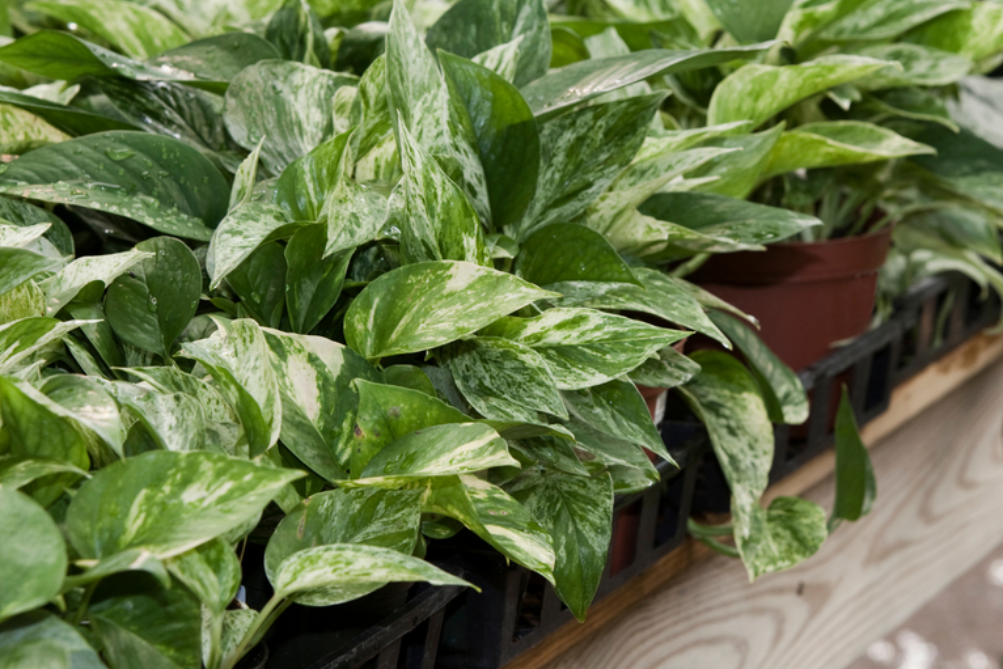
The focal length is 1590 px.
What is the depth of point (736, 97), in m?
1.014
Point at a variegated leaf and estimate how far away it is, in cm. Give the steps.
Position in the image: (622, 73)
Endpoints: (523, 93), (770, 42)
Size in pixels = sqrt((770 - 523)**2 + (93 - 42)**2) = 252 px
True size ~ 13.9 cm
Distance from the camera = focal length * true size / size in pixels = 1590 * 13.9 / 252 = 87.7 cm
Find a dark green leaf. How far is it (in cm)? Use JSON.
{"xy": [119, 180], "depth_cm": 82.7}
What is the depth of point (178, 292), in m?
0.789
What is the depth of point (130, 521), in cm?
67.9
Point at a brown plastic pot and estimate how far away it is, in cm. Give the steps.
Position in the image: (802, 291)
Endpoints: (698, 283), (877, 283)
Size in pixels = 877 - 698 = 179 px
True size ~ 12.5 cm
Distance from the camera = focal length * true size / size in pixels = 1590 * 12.5 / 179 = 111.0 cm
